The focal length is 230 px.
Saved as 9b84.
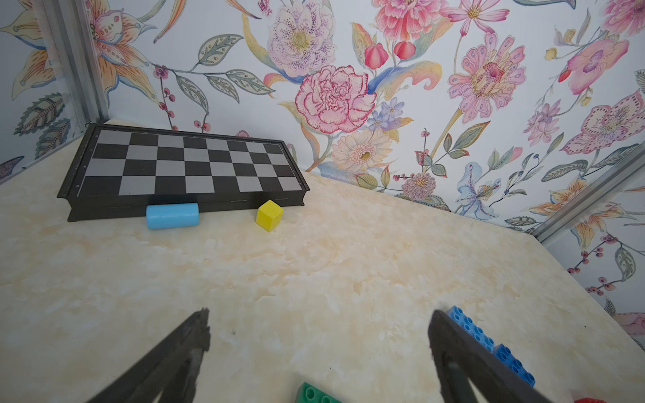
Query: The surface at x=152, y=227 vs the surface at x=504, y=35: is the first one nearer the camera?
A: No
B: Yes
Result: B
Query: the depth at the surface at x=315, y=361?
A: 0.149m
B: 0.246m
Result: B
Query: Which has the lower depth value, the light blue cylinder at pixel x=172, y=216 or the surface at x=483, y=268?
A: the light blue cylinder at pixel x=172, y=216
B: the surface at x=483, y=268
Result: A
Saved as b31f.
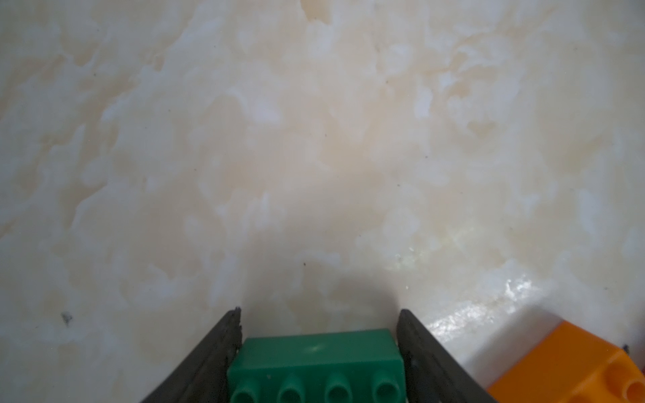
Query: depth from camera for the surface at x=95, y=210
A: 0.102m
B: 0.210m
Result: A
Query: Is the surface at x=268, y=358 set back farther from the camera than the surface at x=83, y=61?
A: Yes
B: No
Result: B
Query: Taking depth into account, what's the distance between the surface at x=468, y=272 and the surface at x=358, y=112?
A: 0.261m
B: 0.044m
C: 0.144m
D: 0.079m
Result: D
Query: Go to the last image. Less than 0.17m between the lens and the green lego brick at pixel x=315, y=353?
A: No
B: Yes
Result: B
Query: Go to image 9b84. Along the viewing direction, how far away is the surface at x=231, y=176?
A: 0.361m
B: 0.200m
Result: A
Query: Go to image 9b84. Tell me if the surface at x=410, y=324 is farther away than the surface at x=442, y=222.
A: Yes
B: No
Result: B
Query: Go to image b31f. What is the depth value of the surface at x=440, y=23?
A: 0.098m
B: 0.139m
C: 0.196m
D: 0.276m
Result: A
